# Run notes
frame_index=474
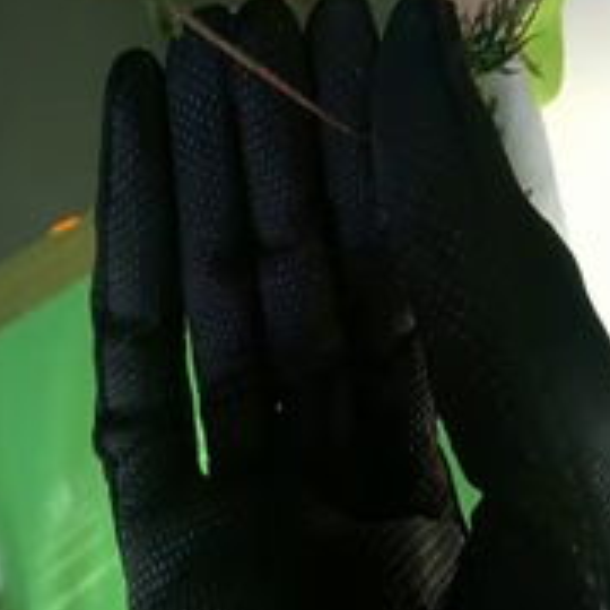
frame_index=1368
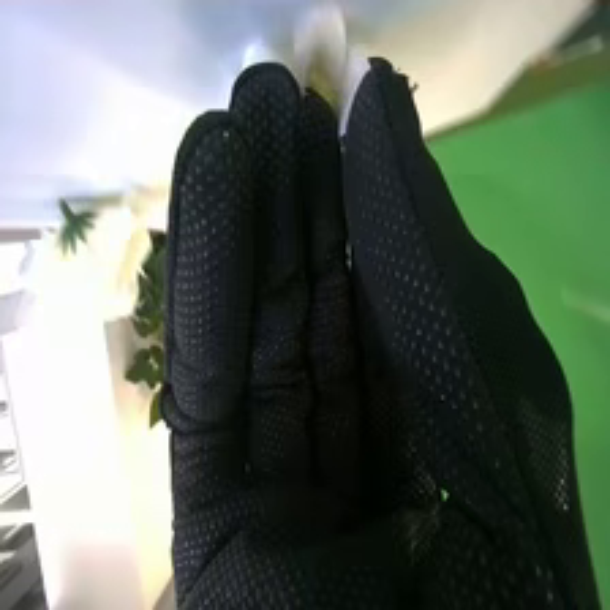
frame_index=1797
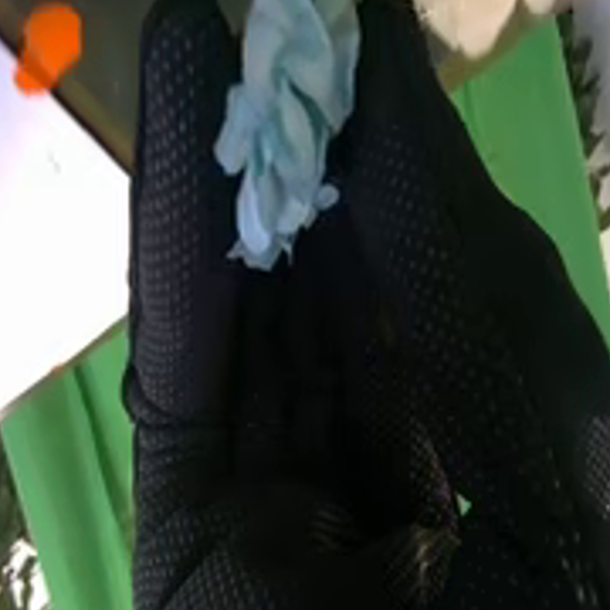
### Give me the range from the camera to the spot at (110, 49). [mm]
114 mm

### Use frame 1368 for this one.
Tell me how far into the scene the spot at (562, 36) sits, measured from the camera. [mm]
156 mm

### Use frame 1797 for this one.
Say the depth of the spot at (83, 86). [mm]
119 mm

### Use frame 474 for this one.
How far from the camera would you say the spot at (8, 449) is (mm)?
1114 mm

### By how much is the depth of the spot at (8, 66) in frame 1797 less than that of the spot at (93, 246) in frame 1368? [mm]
66 mm

